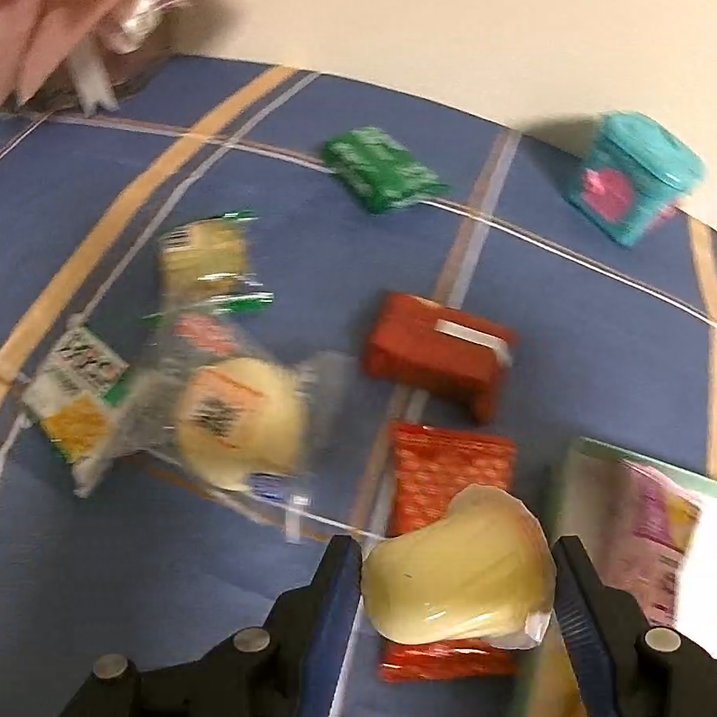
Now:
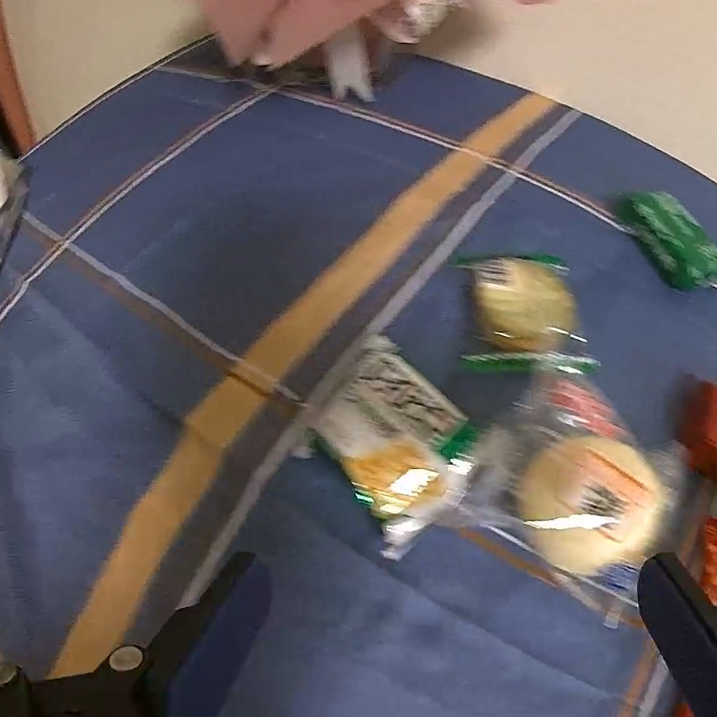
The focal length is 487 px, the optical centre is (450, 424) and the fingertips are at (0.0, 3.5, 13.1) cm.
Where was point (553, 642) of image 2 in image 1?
[235, 561]
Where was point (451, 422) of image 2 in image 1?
[116, 372]
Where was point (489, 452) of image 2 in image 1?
[136, 390]
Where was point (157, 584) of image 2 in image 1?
out of view
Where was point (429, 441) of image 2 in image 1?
[99, 391]
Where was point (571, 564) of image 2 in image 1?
[216, 479]
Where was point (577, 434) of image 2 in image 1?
[198, 358]
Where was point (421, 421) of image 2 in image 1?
[95, 377]
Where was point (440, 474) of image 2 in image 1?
[106, 416]
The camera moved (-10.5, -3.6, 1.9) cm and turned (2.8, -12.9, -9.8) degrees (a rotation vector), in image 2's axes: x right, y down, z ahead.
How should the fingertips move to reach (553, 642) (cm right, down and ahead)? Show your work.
Match in image 1: (235, 561)
Lens distortion: too large to triangulate
Estimated depth ≈ 19.3 cm
Right of the camera ≈ 4.5 cm
Down from the camera ≈ 9.5 cm
From the fingertips = (right, down, depth) - fingertips = (4.5, 9.5, 19.3) - (0.0, 3.5, 13.1) = (4.5, 6.0, 6.2) cm
Is that point where the fingertips would close? no
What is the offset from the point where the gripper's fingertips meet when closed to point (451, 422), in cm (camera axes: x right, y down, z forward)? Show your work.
Match in image 1: (116, 372)
Lens distortion: too large to triangulate
Estimated depth ≈ 19.9 cm
Right of the camera = (x - centre x) · depth / focal length = (451 - 450) · 19.9 / 487 = 0.0 cm
Down from the camera = (y - centre y) · depth / focal length = (422 - 424) · 19.9 / 487 = -0.1 cm
From the fingertips = (right, down, depth) - fingertips = (0.0, -0.1, 19.9) - (0.0, 3.5, 13.1) = (0.0, -3.6, 6.8) cm
Is that point where the fingertips would close? no
